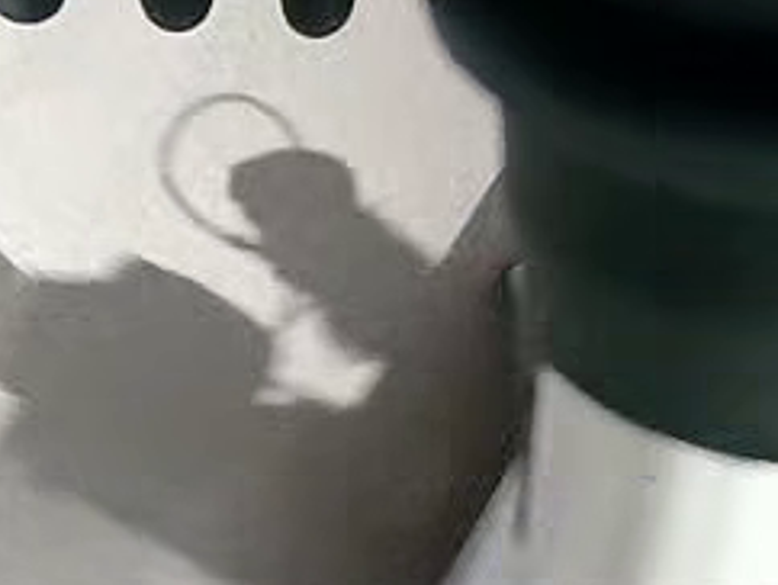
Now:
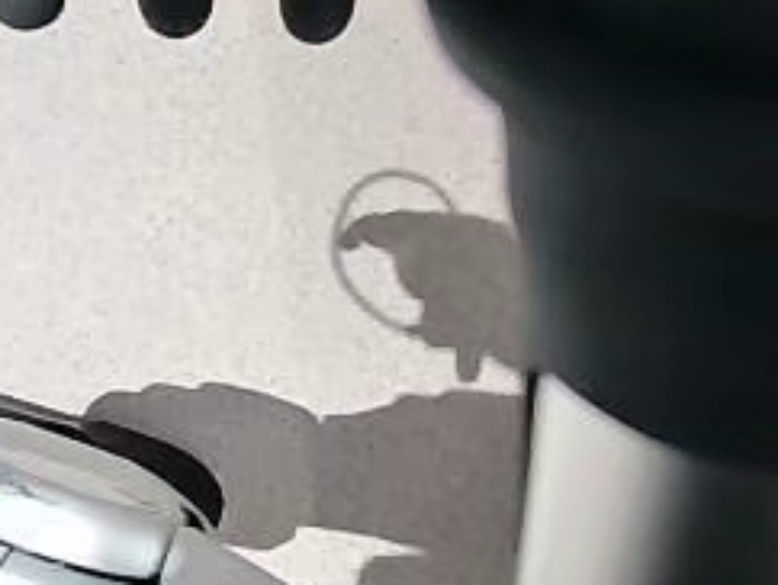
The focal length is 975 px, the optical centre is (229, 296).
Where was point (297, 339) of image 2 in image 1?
[14, 183]
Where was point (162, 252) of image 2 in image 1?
out of view
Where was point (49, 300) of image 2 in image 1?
out of view
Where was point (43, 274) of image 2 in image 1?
out of view
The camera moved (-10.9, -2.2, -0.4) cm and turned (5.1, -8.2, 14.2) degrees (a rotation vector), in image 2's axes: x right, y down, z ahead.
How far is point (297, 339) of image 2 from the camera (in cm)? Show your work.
Same point in image 1: (14, 183)
Lens distortion: small
With the camera's turn undone = (14, 183) rotated by (-5.1, 8.2, -14.2) degrees = (146, 309)
Disparity in x = 146 - 297 = -151 px
Pixels from centre = 146 - 229 = -83 px
Depth = (focal length * move right - pixels from centre * move ahead) / disparity = (975 * (-10.9) - (-83) * (-0.4)) / (-151) = (-10627.5 - 33.2) / (-151) = -10660.7 / (-151) = 70.6 cm
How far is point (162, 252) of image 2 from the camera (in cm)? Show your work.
Same point in image 1: out of view, so can't triangulate
Estimated depth: about 69.1 cm
